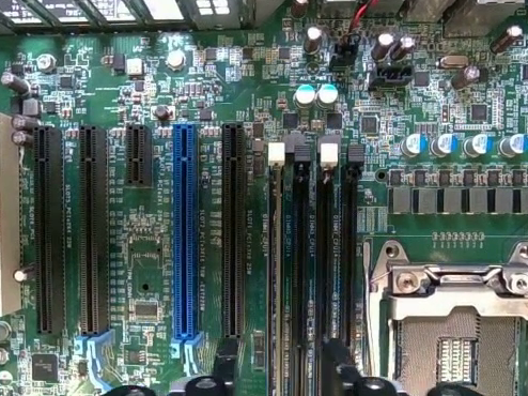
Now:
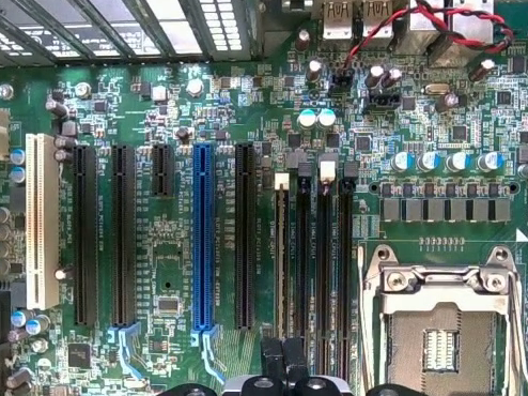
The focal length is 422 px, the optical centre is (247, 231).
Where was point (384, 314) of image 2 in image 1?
[392, 320]
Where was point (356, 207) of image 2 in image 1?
[361, 197]
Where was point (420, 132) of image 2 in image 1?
[434, 111]
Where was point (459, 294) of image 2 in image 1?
[478, 297]
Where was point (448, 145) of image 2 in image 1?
[466, 126]
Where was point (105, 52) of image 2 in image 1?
[72, 19]
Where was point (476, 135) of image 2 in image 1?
[498, 115]
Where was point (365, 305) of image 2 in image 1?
[371, 310]
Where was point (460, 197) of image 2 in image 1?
[479, 186]
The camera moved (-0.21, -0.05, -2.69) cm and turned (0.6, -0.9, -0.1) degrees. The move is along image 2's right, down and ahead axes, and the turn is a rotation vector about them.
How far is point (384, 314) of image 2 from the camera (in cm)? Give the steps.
In image 1: (392, 320)
Lens distortion: small
Corrected for the turn = (392, 320) rotated by (-0.6, 0.9, 0.1) degrees = (400, 325)
Disparity in x = 400 − 384 = 16 px
Pixels from centre = 400 − 247 = 153 px
Depth = (focal length × move right − pixels from centre × move ahead) ÷ disparity = (422 × (-0.21) − 153 × (-2.69)) ÷ 16 = (-88.62 − (-411.57)) ÷ 16 = 322.95 ÷ 16 = 20.2 cm
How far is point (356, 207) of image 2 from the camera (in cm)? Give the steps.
In image 1: (361, 197)
Lens distortion: small
Corrected for the turn = (361, 197) rotated by (-0.6, 0.9, 0.1) degrees = (368, 202)
Disparity in x = 368 − 356 = 12 px
Pixels from centre = 368 − 247 = 121 px
Depth = (focal length × move right − pixels from centre × move ahead) ÷ disparity = (422 × (-0.21) − 121 × (-2.69)) ÷ 12 = (-88.62 − (-325.49)) ÷ 12 = 236.87 ÷ 12 = 19.7 cm
